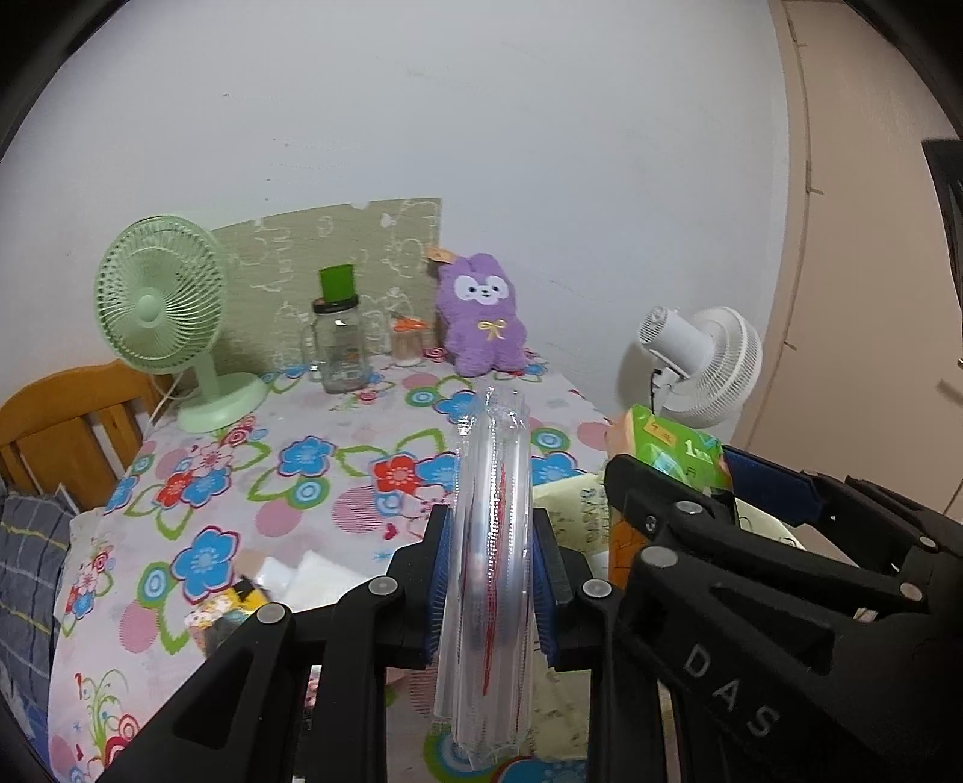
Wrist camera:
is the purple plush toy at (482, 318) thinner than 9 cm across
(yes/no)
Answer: no
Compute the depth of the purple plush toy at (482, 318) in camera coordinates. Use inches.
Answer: 22.3 in from the camera.
